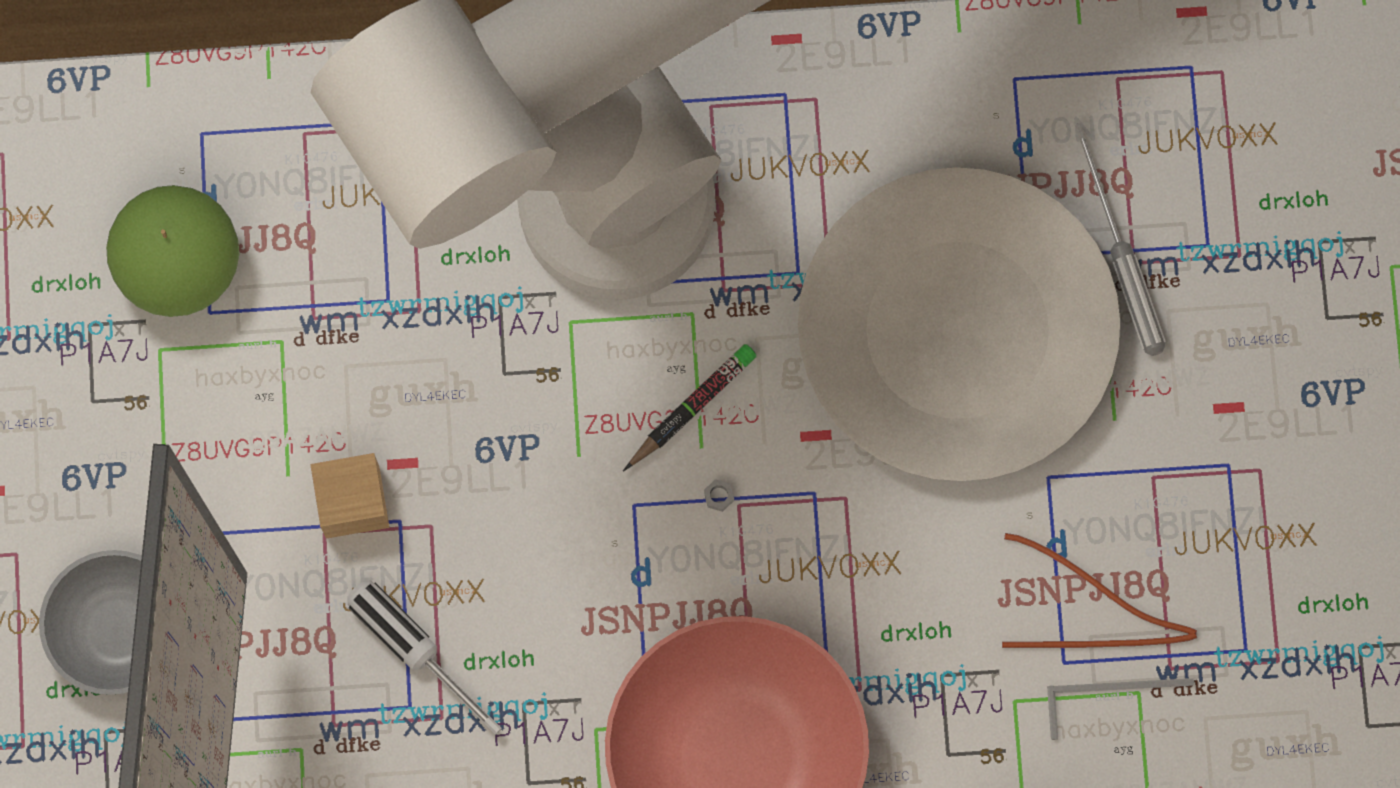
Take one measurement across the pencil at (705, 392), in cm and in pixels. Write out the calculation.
Real span ≈ 10.5 cm
Edges: (623, 471), (751, 349)
Span in the image = √((751 − 623)² + (471 − 349)²) = 177 px
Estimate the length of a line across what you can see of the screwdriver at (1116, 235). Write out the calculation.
Real span ≈ 15.0 cm
Edges: (1077, 123), (1157, 354)
Span in the image = √((1157 − 1077)² + (354 − 123)²) = 244 px
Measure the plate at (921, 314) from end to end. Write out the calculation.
Real span ≈ 18.9 cm
Edges: (803, 285), (1114, 363)
Span in the image = √((1114 − 803)² + (363 − 285)²) = 321 px
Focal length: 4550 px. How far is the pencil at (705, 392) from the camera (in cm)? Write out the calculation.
Depth = focal length × real span ÷ span in the image = 4550 × 10.5 ÷ 177 = 269.9 cm
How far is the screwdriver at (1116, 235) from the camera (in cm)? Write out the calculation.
Depth = focal length × real span ÷ span in the image = 4550 × 15.0 ÷ 244 = 279.7 cm
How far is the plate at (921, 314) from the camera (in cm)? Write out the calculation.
Depth = focal length × real span ÷ span in the image = 4550 × 18.9 ÷ 321 = 267.9 cm
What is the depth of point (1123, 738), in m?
2.65
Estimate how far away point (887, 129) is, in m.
2.73
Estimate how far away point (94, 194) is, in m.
2.73
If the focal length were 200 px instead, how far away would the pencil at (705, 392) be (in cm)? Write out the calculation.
Depth = focal length × real span ÷ span in the image = 200 × 10.5 ÷ 177 = 11.9 cm
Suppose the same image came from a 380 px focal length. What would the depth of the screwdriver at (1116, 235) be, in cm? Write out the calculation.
Depth = focal length × real span ÷ span in the image = 380 × 15.0 ÷ 244 = 23.4 cm
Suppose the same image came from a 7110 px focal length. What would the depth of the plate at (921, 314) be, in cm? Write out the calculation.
Depth = focal length × real span ÷ span in the image = 7110 × 18.9 ÷ 321 = 418.6 cm
